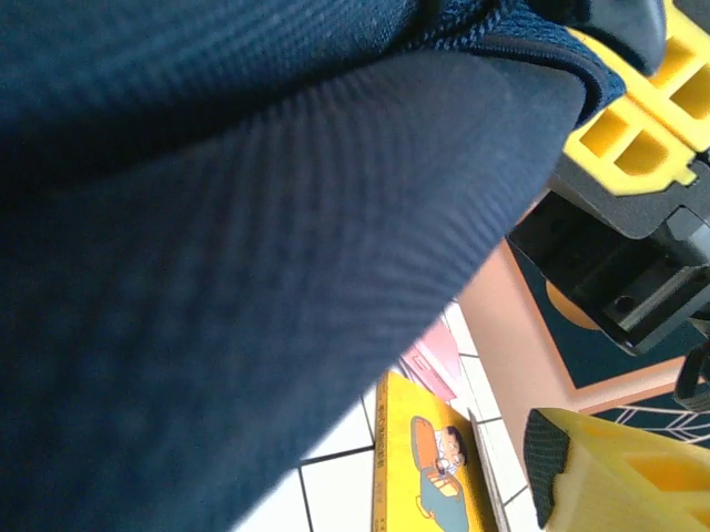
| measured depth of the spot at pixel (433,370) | 18.2 inches |
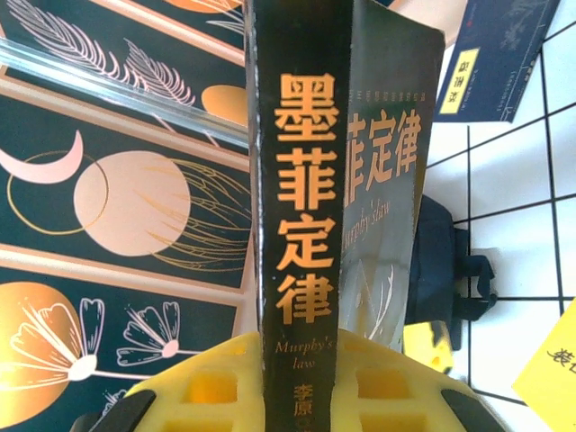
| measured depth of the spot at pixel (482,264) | 15.7 inches |
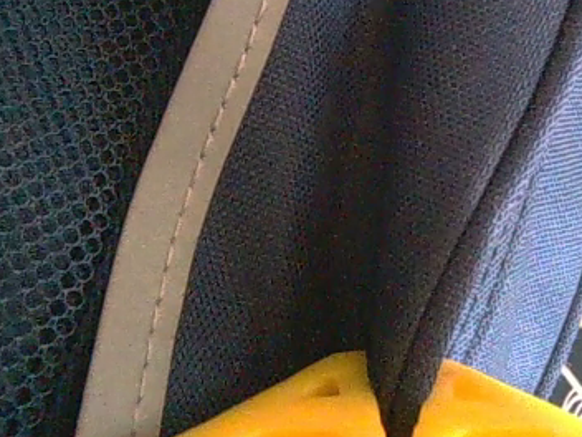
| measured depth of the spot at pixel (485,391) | 3.1 inches |
